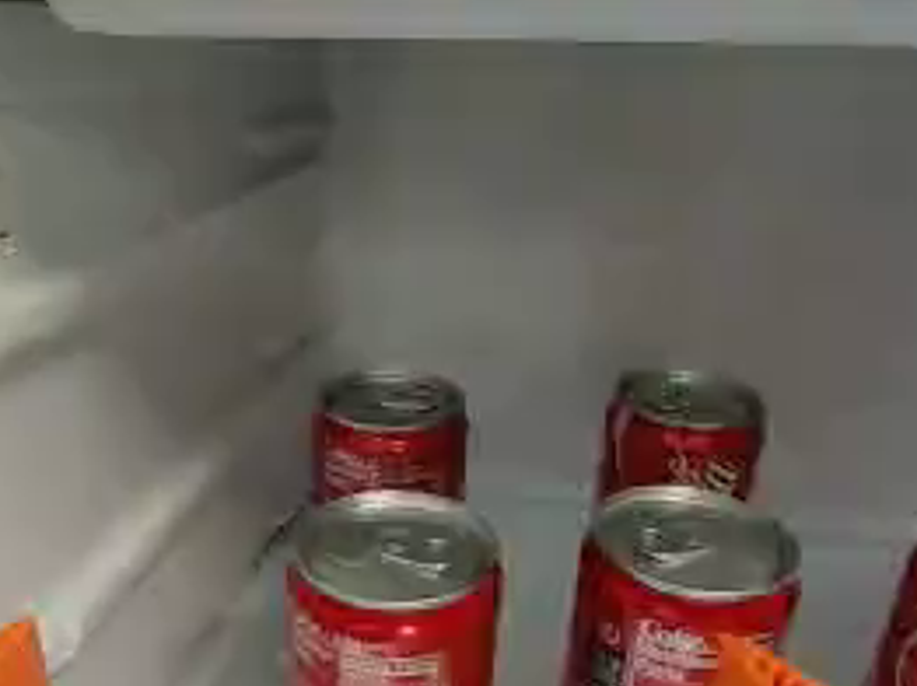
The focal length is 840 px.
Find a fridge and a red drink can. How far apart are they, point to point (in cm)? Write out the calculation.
Fridge: at (99, 22), depth ≈ 15.5 cm
Red drink can: at (390, 425), depth ≈ 29.2 cm
Offset across the image ≈ 8.8 cm
Depth offset = 29.2 - 15.5 = 13.7 cm
Total distance = √(offset across the image² + depth offset²) = √(8.8² + 13.7²) = 16.3 cm
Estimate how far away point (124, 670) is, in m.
0.27
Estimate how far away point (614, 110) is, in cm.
37.3
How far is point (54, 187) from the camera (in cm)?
20.7
